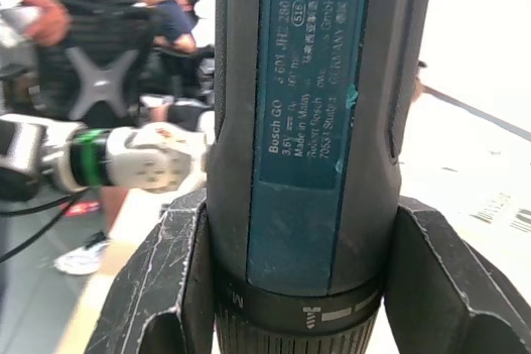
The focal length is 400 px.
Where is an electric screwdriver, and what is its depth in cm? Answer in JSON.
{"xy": [314, 75], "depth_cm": 6.0}
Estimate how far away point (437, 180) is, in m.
0.642
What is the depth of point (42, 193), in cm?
35.8
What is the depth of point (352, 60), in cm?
5.9
